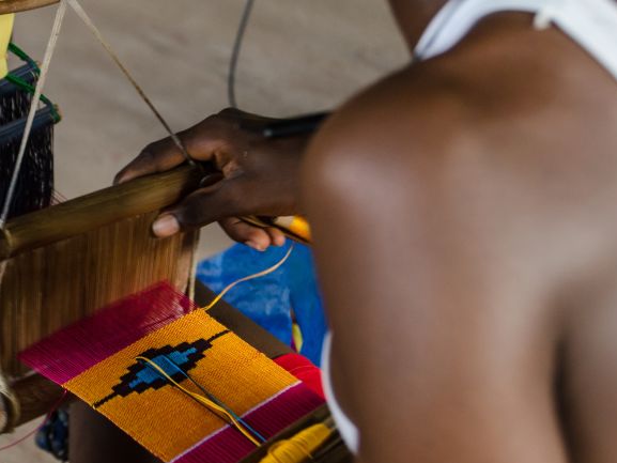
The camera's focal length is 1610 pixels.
How far from the camera would you say the yellow cord near (204, 402) is? Roughly is fine. Reply in plain English. Answer: The yellow cord near (204, 402) appears at a camera distance of 0.93 m.
